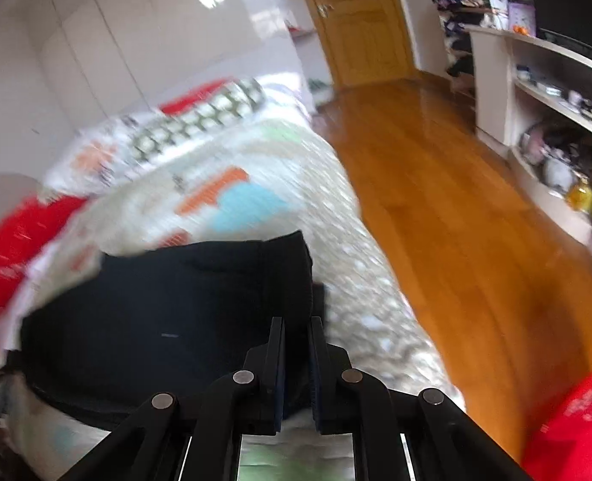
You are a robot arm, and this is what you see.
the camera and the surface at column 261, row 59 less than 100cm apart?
No
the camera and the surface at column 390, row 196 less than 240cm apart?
Yes
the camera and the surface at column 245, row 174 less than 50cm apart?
Yes
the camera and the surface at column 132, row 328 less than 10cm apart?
No
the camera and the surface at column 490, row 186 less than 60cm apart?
No
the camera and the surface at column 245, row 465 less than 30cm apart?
Yes
